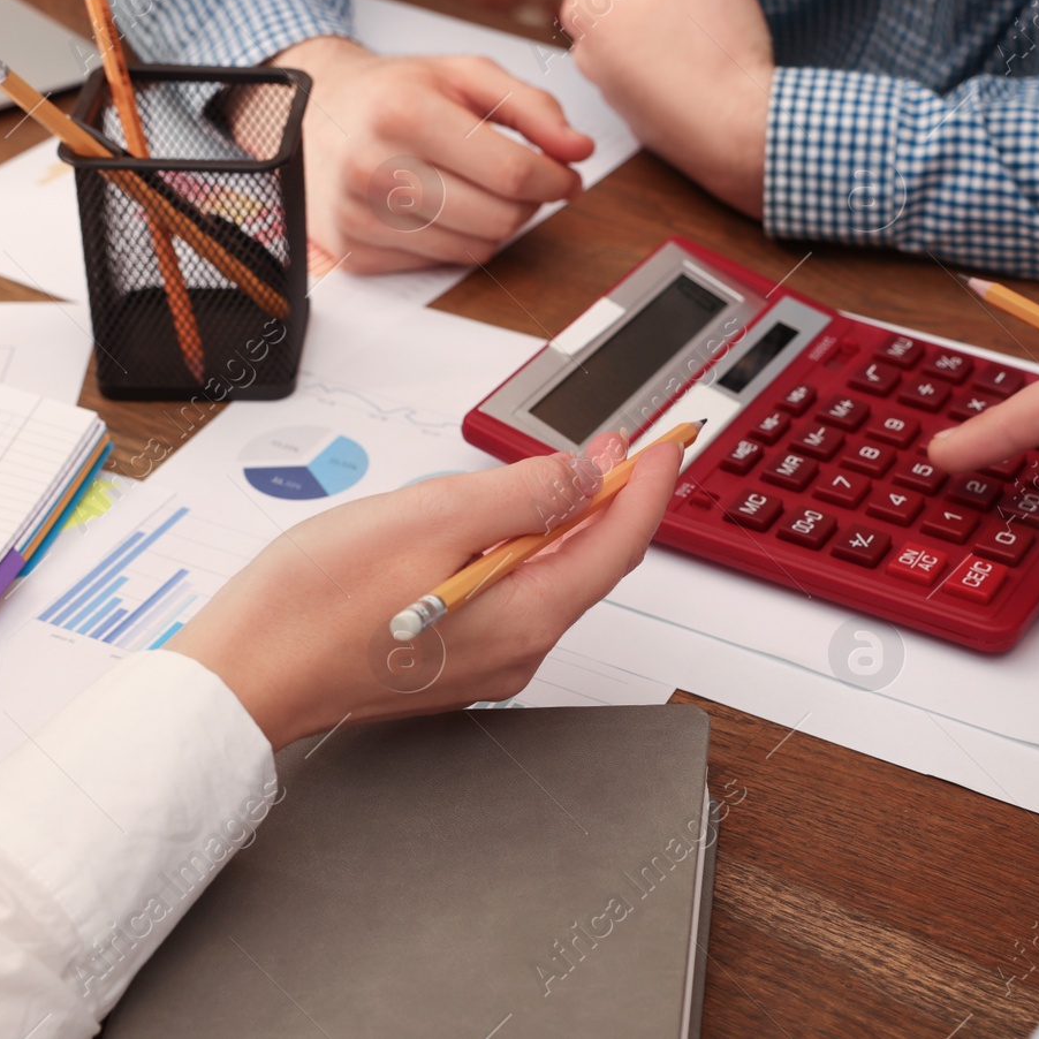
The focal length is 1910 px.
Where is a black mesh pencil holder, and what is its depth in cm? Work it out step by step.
Position in the image: (197, 233)
Opposite edges: (194, 394), (201, 67)
Size in pixels = √((201 − 194)² + (394 − 67)²) = 327 px
Actual size ≈ 10.3 cm
Distance = focal length × actual size / size in pixels = 1910 × 10.3 / 327 = 60.2 cm
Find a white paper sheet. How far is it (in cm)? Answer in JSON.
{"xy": [46, 205], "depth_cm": 69.9}
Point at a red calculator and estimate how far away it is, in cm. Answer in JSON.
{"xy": [808, 446], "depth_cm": 56.6}
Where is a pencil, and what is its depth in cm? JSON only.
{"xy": [142, 151], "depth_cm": 60.0}
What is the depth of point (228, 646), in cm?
46.6
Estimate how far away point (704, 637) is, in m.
0.531
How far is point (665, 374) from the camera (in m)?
0.602
